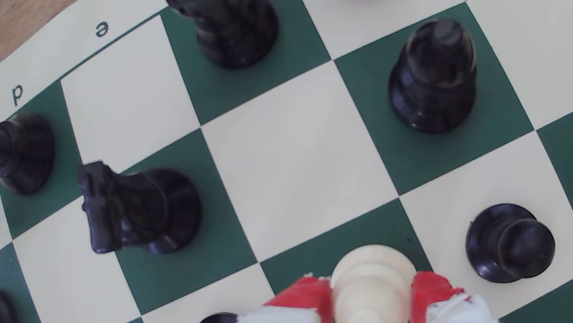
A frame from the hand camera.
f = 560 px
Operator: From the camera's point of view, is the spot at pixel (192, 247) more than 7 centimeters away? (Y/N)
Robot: Y
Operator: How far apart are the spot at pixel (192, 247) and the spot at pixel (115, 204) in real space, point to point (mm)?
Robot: About 34 millimeters
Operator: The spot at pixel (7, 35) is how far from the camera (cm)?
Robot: About 16 centimeters
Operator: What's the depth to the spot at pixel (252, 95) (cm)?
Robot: About 14 centimeters
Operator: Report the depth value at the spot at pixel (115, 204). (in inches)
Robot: About 4 inches
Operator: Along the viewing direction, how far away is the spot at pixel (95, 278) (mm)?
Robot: About 141 millimeters
